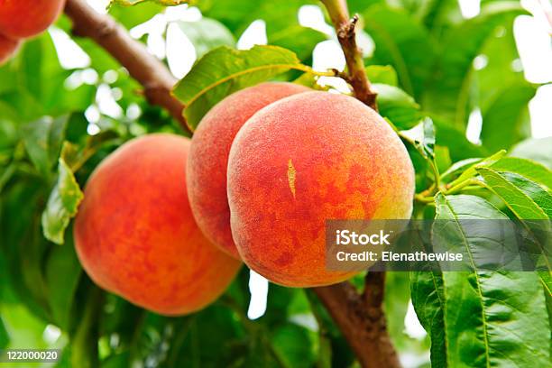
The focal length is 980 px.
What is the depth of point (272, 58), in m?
0.407
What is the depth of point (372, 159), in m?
0.353
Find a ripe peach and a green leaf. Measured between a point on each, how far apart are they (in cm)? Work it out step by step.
Ripe peach: at (312, 182), depth ≈ 34.5 cm
Green leaf: at (230, 75), depth ≈ 41.5 cm
Gap across the image ≈ 5.6 cm
Depth gap = 41.5 − 34.5 = 7.0 cm
Distance = √(gap across the image² + depth gap²) = √(5.6² + 7.0²) = 9.0 cm
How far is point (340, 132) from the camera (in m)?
0.353
